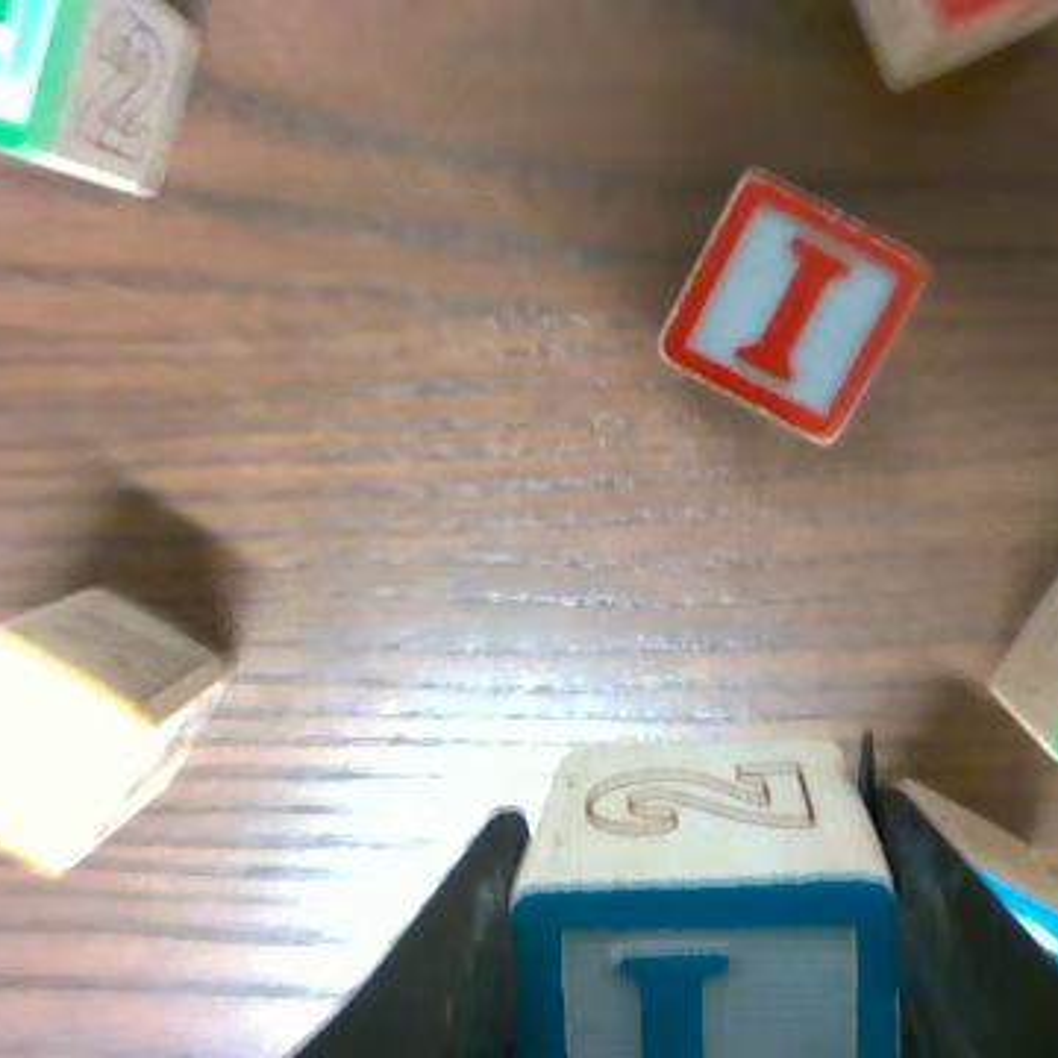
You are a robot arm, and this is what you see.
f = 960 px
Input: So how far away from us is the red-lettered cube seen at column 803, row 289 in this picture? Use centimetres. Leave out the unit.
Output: 13.5
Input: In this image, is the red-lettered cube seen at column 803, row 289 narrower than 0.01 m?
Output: No
